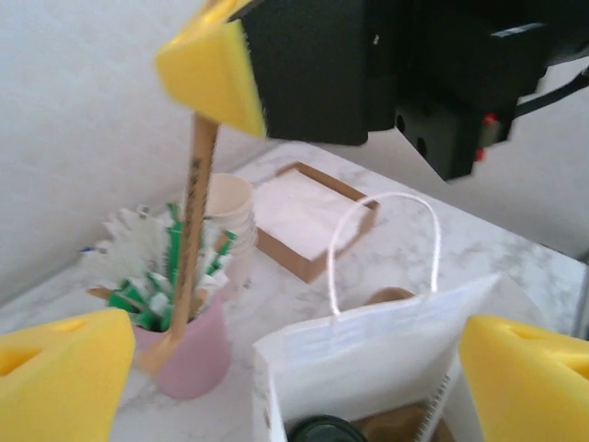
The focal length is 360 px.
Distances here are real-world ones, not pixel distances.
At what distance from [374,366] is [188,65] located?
309 millimetres

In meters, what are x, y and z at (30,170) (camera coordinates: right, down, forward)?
(-0.377, -0.071, 0.510)

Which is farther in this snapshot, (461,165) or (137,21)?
(137,21)

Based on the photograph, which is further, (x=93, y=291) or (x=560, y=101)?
(x=560, y=101)

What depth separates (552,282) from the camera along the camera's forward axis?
2.070 feet

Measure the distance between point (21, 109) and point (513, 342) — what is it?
589 millimetres

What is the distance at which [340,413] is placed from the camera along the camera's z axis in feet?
1.232

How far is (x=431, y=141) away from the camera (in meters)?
0.111

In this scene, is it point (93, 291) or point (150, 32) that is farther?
point (150, 32)

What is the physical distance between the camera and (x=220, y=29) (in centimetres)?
9.1

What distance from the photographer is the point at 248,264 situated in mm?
540

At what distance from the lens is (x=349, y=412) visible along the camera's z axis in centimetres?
38.4

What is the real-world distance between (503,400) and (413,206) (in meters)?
0.734

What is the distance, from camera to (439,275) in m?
0.629

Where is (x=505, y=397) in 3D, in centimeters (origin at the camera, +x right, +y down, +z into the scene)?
(4.5, 3.8, 7.6)

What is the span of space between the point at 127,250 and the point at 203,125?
0.928 ft

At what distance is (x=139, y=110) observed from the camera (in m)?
0.606

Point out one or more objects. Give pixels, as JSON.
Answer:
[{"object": "flat pale wooden stirrer", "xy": [190, 230]}]
